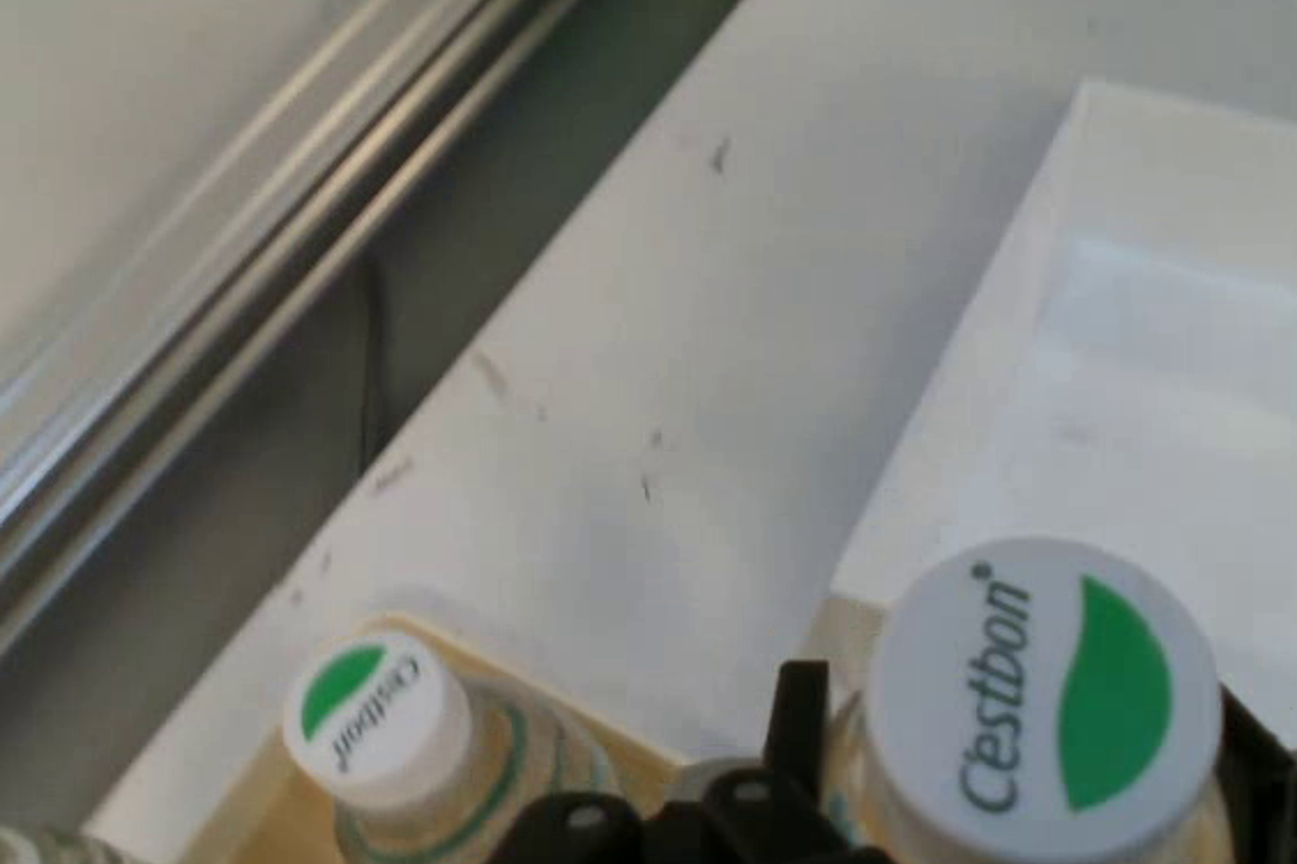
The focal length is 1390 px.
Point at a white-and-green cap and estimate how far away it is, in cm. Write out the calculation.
Position in the image: (1042, 694)
Edges: (865, 718), (1219, 718)
Size in pixels = 1219 - 865 = 354 px
True size ~ 3.6 cm
Depth = focal length * true size / size in pixels = 1390 * 3.6 / 354 = 14.1 cm
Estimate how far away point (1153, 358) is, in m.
0.487
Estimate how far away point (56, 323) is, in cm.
61.5
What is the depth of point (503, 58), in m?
0.695
